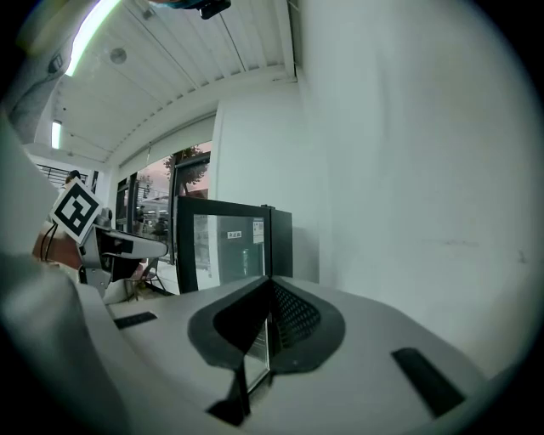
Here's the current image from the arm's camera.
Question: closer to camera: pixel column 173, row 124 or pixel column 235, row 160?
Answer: pixel column 235, row 160

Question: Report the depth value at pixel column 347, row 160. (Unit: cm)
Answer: 49.4

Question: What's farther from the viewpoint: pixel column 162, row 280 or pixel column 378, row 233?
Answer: pixel column 162, row 280

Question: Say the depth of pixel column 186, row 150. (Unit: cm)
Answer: 155.6

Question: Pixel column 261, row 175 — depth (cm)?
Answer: 106.2

